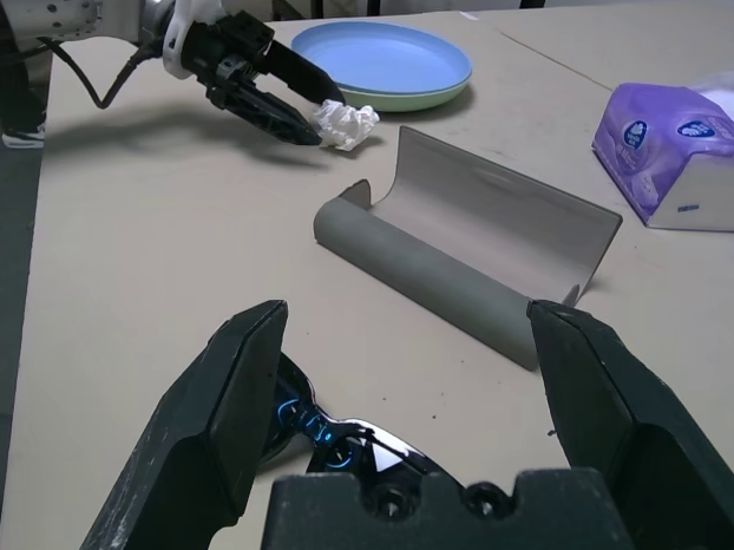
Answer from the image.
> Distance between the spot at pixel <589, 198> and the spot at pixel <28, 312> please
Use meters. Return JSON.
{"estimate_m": 0.376}
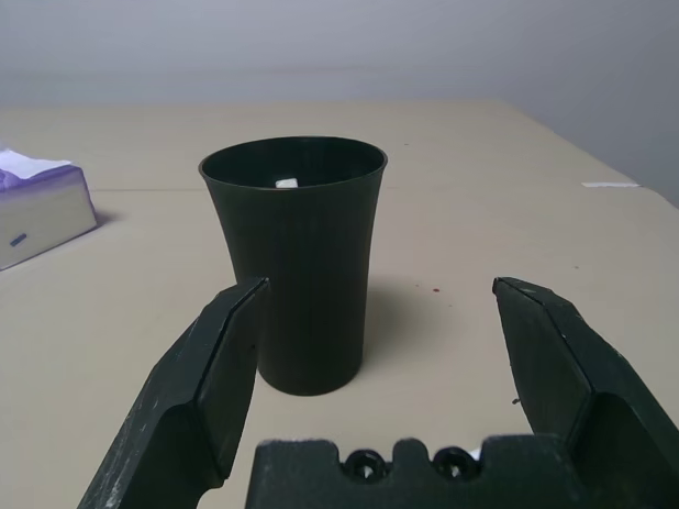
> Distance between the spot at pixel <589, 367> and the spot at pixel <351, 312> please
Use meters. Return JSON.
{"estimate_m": 0.133}
